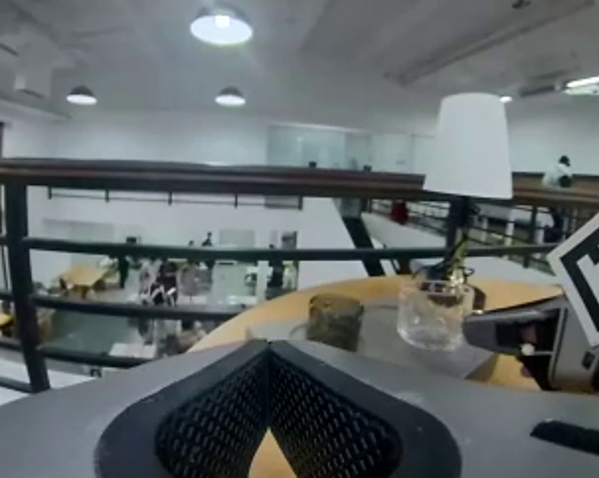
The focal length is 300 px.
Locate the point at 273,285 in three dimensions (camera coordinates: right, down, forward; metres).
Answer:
(-0.452, 0.843, 5.409)

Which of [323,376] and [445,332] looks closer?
[323,376]

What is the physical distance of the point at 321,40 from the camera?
4.366m

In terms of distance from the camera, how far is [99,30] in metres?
3.316

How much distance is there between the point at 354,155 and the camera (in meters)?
6.164

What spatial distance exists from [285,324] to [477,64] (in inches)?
239.24

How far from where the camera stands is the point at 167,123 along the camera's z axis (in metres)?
4.863

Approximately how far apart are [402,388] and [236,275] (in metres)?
5.769

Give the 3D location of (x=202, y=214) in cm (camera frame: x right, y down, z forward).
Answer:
(-174.6, -42.8, 522.6)

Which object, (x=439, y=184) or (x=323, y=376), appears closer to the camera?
(x=323, y=376)

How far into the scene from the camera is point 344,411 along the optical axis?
0.079 metres

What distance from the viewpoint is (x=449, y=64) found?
178.71 inches

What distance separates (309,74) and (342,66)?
62.8 centimetres

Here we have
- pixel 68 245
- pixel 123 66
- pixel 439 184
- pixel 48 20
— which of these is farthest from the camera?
pixel 123 66

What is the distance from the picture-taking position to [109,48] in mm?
3700

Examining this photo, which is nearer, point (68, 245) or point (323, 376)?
point (323, 376)

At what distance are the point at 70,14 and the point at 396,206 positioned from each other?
20.390 ft

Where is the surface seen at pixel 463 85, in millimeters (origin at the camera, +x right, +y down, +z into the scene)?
(3376, -2954, 5241)

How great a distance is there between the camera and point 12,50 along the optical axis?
7.348 ft

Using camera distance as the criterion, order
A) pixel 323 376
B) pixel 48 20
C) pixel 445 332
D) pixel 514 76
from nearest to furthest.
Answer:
1. pixel 323 376
2. pixel 445 332
3. pixel 48 20
4. pixel 514 76

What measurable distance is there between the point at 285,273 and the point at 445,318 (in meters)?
5.144

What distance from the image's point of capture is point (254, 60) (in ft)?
14.575

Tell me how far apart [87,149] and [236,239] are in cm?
329.3
